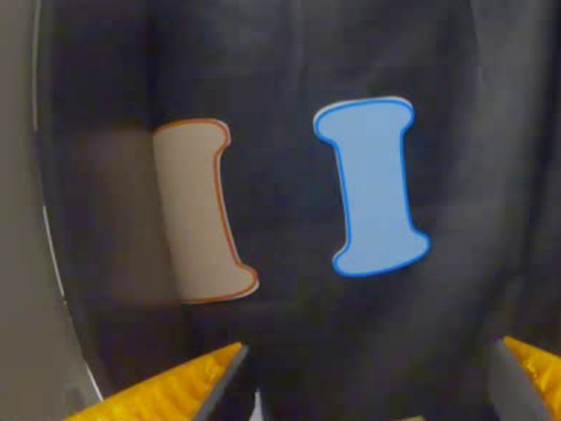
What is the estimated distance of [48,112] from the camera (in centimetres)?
34.5

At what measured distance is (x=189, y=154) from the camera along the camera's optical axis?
2.305ft

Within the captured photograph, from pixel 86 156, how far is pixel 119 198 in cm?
10.0

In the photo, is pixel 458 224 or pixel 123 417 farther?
pixel 458 224

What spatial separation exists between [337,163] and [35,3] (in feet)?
1.686

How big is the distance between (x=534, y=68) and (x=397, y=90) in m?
0.252

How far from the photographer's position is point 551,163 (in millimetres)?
720

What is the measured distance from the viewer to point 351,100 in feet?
2.326

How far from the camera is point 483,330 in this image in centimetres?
79.4

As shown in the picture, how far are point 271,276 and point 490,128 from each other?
46.2cm

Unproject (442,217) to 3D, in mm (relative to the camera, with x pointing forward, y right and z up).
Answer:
(751, 274, -16)

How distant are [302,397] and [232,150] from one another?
509mm

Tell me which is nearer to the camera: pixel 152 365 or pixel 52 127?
pixel 52 127

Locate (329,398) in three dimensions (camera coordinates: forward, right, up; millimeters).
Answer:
(798, 76, -398)

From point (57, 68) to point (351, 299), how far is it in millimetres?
602

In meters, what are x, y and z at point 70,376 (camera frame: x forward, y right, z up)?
(0.355, -0.189, -0.166)

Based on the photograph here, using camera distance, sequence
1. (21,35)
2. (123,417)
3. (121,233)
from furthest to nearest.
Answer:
(121,233)
(21,35)
(123,417)

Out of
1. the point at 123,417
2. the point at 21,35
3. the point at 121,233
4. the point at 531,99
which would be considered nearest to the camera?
the point at 123,417

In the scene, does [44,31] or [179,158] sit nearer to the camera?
[44,31]

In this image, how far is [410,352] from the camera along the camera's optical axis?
0.791 metres

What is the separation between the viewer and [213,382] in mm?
129

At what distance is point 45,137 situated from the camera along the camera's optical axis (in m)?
0.347

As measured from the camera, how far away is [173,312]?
0.658 metres
